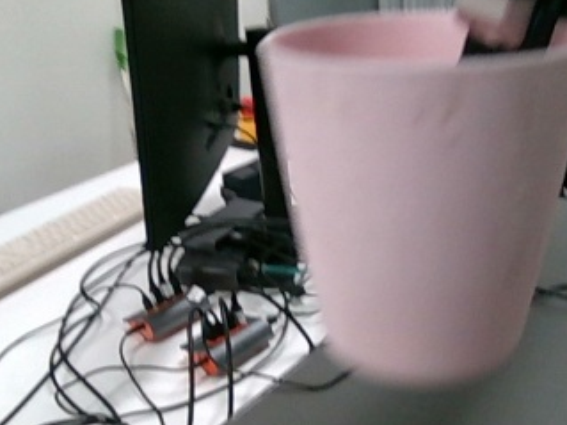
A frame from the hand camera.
Q1. How much distance separates the camera from the point at (38, 136)?
1) 171.2 centimetres 2) 246.5 centimetres
A1. 2) 246.5 centimetres

Q2. How much distance separates the camera from the point at (374, 328)?
1) 27.4 centimetres 2) 14.9 centimetres
A2. 1) 27.4 centimetres

Q3. How much distance separates the camera from the point at (390, 384)?
1) 73.5 centimetres 2) 35.9 centimetres 3) 17.6 centimetres
A3. 1) 73.5 centimetres

Q4. How much distance separates the camera from the point at (475, 41)?
1) 53.2 centimetres 2) 26.6 centimetres 3) 106.3 centimetres
A4. 2) 26.6 centimetres

